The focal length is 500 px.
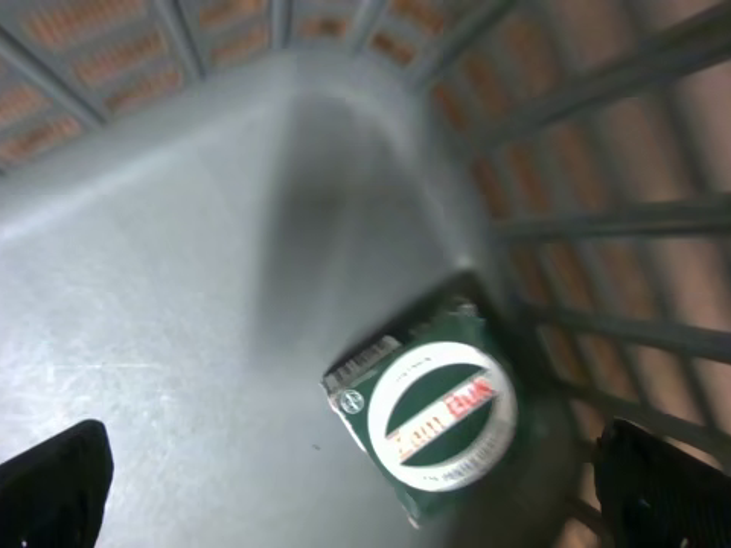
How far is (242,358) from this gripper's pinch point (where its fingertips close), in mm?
107

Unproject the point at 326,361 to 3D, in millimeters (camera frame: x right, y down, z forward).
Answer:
(-16, 36, 201)

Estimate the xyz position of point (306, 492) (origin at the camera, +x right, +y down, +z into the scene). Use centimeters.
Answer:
(-2.4, 9.0, 20.2)

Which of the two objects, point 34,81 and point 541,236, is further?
point 541,236

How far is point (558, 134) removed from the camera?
154 mm

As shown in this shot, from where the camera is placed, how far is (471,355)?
19.0cm

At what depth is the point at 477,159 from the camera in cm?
19.4

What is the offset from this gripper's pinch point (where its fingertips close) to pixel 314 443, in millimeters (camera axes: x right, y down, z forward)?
(-17, 36, 107)

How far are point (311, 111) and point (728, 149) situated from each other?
13.6 cm

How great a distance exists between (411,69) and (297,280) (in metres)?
0.092

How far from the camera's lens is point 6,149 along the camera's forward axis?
142 mm

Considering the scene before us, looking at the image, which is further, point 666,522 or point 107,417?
point 107,417

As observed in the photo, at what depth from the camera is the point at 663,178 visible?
12.9 centimetres

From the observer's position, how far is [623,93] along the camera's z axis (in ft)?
0.417

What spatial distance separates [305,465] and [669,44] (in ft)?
0.599

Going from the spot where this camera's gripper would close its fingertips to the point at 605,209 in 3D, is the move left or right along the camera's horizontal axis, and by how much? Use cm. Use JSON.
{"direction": "right", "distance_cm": 7.7}

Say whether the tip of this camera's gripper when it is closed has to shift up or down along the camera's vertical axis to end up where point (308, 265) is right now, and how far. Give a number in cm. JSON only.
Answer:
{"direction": "up", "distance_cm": 3.7}

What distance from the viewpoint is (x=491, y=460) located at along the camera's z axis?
19.4 cm

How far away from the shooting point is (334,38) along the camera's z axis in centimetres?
17.8

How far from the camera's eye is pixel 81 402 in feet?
0.591

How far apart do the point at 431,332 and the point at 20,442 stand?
15.8cm

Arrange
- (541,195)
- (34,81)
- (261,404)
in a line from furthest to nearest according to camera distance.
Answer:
(261,404), (541,195), (34,81)

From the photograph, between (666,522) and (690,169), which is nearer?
(666,522)

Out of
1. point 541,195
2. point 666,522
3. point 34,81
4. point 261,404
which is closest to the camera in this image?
point 666,522

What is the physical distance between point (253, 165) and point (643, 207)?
0.133 m

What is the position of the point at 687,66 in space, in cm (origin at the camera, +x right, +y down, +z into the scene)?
(7.1, -4.6, 11.0)

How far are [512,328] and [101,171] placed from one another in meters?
0.175
